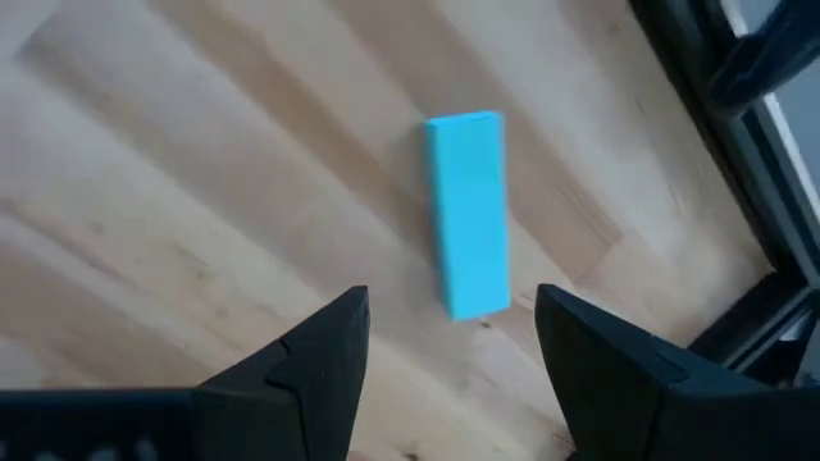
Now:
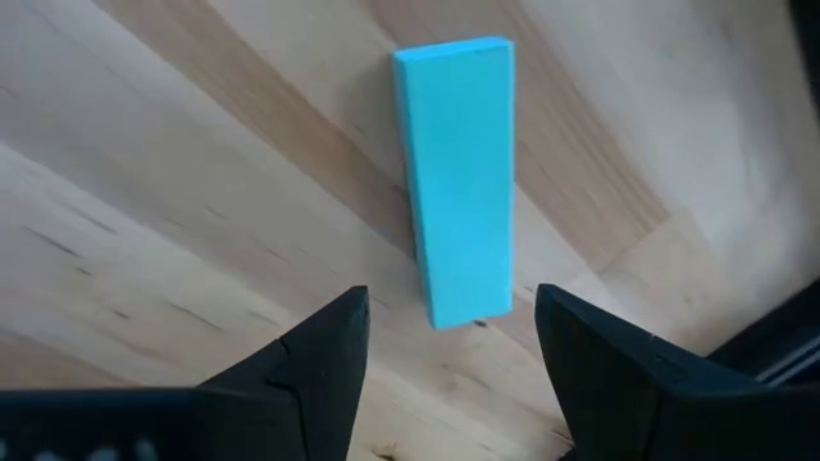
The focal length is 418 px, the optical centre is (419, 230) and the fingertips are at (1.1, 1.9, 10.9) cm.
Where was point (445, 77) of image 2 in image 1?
[460, 135]
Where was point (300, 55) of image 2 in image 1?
[363, 119]
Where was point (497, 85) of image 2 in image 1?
[493, 140]
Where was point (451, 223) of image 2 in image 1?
[466, 236]
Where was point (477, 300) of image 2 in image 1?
[485, 296]
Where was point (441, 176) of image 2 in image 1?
[459, 207]
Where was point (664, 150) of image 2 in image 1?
[611, 186]
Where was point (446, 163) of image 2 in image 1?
[462, 193]
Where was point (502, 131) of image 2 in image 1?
[498, 170]
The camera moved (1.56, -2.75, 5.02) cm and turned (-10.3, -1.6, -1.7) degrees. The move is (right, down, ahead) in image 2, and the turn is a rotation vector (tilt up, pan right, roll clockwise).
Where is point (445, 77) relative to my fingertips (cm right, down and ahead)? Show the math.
Match in image 1: (460, 135)
Lens distortion: small
Corrected for the turn = (460, 135) rotated by (10.3, 1.6, 1.7) degrees = (479, 53)
Disparity in x = 479 - 445 = 34 px
Pixels from centre = 479 - 419 = 60 px
Depth = (focal length * move right - pixels from centre * move ahead) / disparity = (418 * 1.56 - 60 * 5.02) / 34 = (652.08 - 301.2) / 34 = 350.88 / 34 = 10.3 cm
Right of the camera = (x - centre x) * depth / focal length = (445 - 419) * 10.3 / 418 = 0.6 cm
Down from the camera = (y - centre y) * depth / focal length = (77 - 230) * 10.3 / 418 = -3.8 cm
Offset = (right, down, depth) - fingertips = (0.6, -3.8, 10.3) - (1.1, 1.9, 10.9) = (-0.5, -5.7, -0.6) cm
If I closed now, would that point be between the fingertips? no
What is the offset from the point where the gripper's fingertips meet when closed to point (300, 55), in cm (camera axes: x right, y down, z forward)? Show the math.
Match in image 1: (363, 119)
Lens distortion: small
Corrected for the turn = (363, 119) rotated by (10.3, 1.6, 1.7) degrees = (376, 33)
Disparity in x = 376 - 300 = 76 px
Pixels from centre = 376 - 419 = -43 px
Depth = (focal length * move right - pixels from centre * move ahead) / disparity = (418 * 1.56 - (-43) * 5.02) / 76 = (652.08 - (-215.86)) / 76 = 867.94 / 76 = 11.4 cm
Right of the camera = (x - centre x) * depth / focal length = (300 - 419) * 11.4 / 418 = -3.2 cm
Down from the camera = (y - centre y) * depth / focal length = (55 - 230) * 11.4 / 418 = -4.8 cm
Offset = (right, down, depth) - fingertips = (-3.2, -4.8, 11.4) - (1.1, 1.9, 10.9) = (-4.3, -6.7, 0.5) cm
If I closed now, would that point be between the fingertips? no
